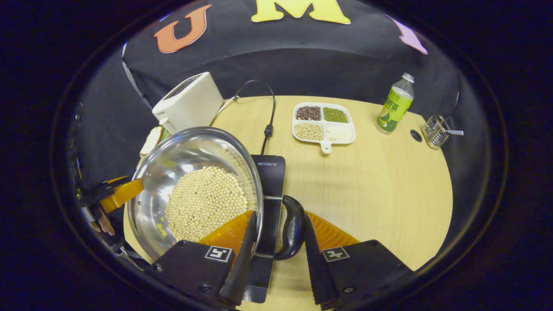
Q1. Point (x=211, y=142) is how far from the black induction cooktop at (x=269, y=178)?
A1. 116 millimetres

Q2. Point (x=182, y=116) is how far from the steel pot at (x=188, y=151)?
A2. 151 millimetres

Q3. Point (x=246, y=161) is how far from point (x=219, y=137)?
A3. 67 millimetres

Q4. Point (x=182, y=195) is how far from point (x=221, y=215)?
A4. 99 millimetres

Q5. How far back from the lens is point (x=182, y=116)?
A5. 290 millimetres

